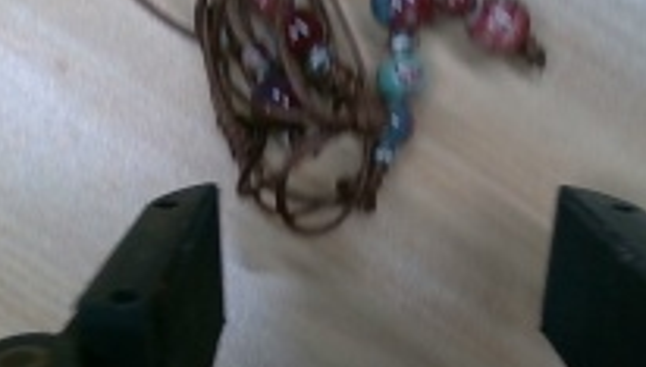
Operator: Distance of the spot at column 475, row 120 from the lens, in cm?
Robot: Roughly 11.6 cm
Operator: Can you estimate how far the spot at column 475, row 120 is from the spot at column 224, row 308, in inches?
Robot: Roughly 2.1 in
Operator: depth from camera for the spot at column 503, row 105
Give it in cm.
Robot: Roughly 11.5 cm
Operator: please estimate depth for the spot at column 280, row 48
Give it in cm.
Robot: Roughly 11.0 cm
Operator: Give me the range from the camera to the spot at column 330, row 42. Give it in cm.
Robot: Roughly 11.3 cm
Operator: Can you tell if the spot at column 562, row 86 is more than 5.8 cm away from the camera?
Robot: Yes
